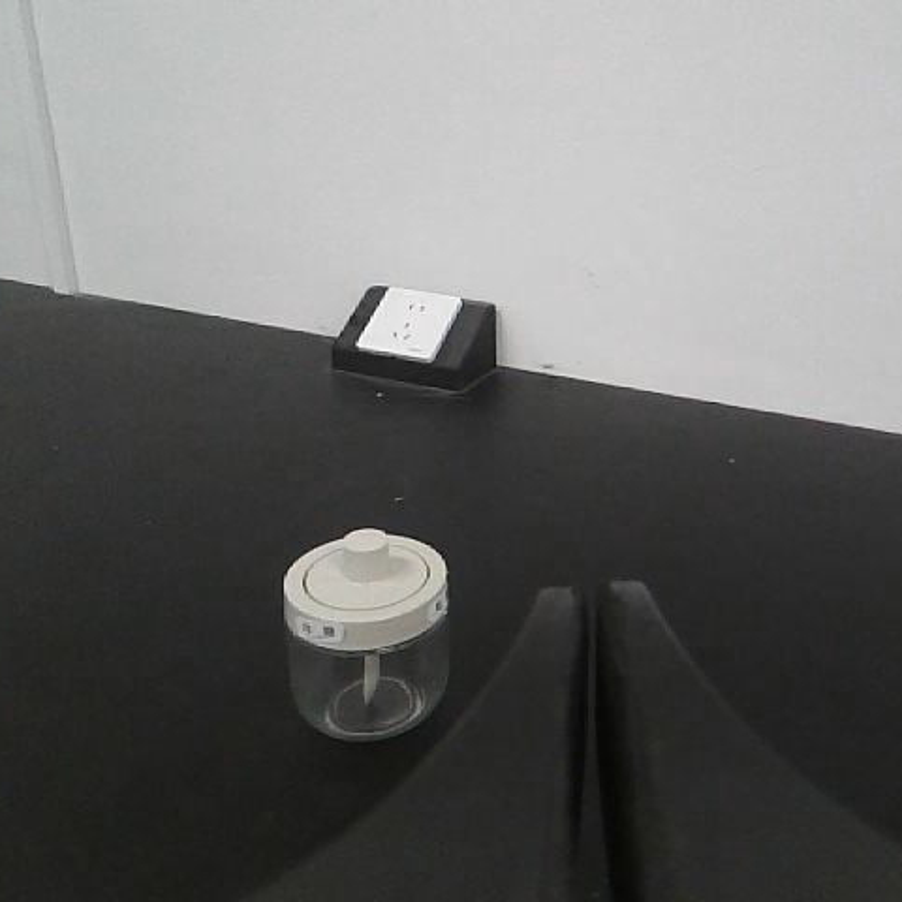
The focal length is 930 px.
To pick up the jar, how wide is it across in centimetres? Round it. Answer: 8 centimetres
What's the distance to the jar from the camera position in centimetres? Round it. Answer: 45 centimetres
